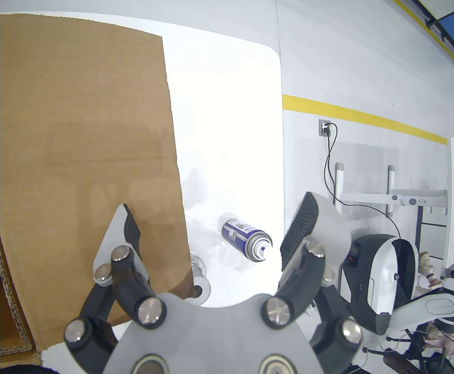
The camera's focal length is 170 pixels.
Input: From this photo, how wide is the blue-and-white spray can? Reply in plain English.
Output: That'd be about 0.043 meters.
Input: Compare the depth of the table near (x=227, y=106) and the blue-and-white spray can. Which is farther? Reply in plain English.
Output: The table.
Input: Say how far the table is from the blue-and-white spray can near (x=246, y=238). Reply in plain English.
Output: I'd say 0.226 meters.
